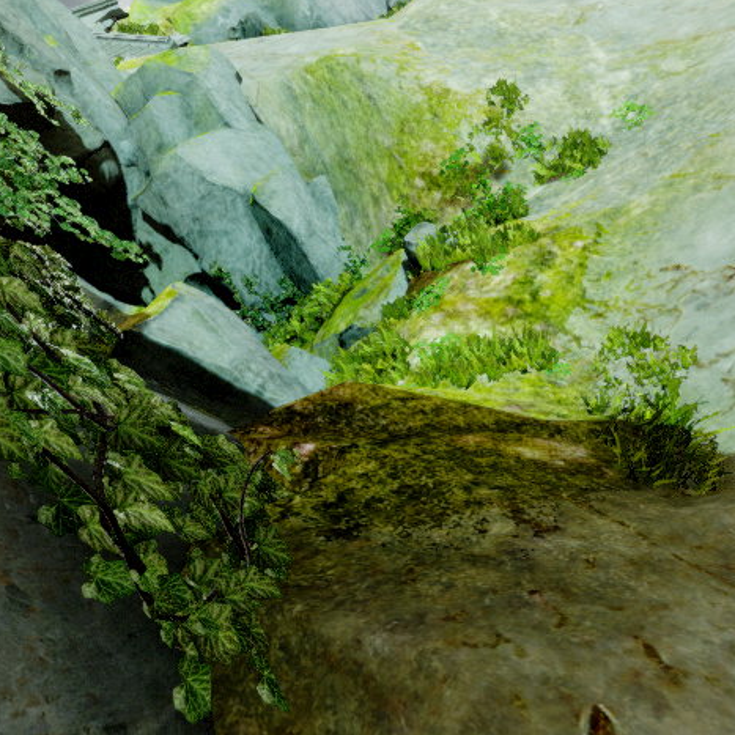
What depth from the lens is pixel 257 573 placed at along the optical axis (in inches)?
65.6

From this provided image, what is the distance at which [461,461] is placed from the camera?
9.34ft

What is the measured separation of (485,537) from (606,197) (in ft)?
23.3

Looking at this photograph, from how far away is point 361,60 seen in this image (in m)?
11.7

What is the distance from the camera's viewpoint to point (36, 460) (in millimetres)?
1429

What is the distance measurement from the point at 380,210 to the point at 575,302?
652 cm

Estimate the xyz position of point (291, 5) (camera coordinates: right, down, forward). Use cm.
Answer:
(-276, -1389, 2030)

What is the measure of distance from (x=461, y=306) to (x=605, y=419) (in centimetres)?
305

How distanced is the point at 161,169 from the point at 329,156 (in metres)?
3.62

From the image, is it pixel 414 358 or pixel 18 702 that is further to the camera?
pixel 414 358

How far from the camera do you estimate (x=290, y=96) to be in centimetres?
1207

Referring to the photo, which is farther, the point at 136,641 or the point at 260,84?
the point at 260,84

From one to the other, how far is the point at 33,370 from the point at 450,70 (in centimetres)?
1218

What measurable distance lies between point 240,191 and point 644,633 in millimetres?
11717

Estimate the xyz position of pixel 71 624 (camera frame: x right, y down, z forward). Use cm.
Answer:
(-73, 64, 132)

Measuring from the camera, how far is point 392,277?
8.52 metres

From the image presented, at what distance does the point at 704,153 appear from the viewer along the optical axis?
21.7 feet

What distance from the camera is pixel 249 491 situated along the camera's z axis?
2.00 m

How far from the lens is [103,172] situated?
11.5 m

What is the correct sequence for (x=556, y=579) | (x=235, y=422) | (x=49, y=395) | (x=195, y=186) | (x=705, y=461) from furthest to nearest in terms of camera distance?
(x=195, y=186)
(x=235, y=422)
(x=705, y=461)
(x=556, y=579)
(x=49, y=395)

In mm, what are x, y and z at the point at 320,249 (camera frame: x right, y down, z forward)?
(-991, -2647, 11659)

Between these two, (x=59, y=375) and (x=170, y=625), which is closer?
(x=170, y=625)

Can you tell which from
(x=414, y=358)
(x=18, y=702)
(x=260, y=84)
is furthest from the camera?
(x=260, y=84)
